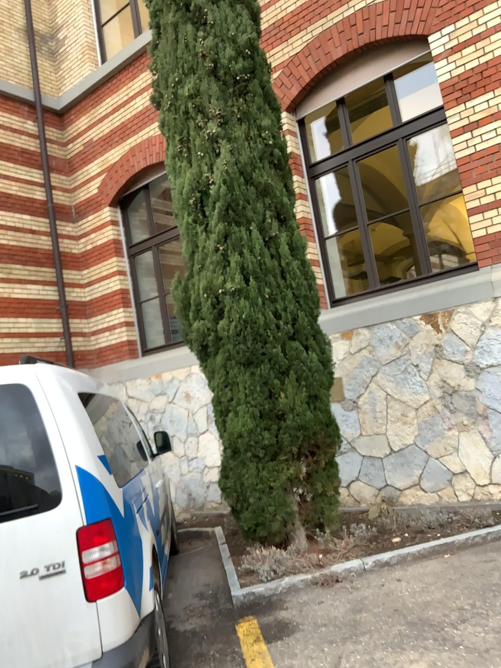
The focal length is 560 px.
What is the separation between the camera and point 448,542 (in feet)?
14.0

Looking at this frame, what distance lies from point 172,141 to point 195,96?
43 centimetres

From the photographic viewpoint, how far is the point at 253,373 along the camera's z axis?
4.43 metres

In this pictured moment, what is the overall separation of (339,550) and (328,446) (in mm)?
813

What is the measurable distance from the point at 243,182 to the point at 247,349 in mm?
1412

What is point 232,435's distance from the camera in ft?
15.2

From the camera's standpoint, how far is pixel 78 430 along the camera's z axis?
8.32 feet

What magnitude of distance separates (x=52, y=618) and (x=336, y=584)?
228 centimetres

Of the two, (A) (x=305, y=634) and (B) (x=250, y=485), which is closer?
(A) (x=305, y=634)

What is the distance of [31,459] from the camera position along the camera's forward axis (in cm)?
235

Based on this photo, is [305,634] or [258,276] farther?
[258,276]

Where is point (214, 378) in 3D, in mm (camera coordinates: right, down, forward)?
(-296, 433, 4691)

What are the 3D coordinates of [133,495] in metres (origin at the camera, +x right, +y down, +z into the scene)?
(-0.64, 0.93, 3.06)

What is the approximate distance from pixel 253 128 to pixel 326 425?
260 centimetres

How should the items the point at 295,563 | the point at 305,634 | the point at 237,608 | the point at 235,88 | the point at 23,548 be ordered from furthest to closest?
the point at 235,88, the point at 295,563, the point at 237,608, the point at 305,634, the point at 23,548

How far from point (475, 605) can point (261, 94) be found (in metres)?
4.18

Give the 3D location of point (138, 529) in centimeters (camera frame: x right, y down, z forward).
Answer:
(-57, 105, 289)

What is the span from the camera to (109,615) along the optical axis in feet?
7.59

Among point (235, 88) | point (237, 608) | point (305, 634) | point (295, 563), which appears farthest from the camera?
point (235, 88)

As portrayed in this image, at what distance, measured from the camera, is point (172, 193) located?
16.2 ft

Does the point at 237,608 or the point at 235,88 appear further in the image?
the point at 235,88

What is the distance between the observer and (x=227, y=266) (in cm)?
456

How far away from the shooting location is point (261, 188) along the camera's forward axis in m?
4.73
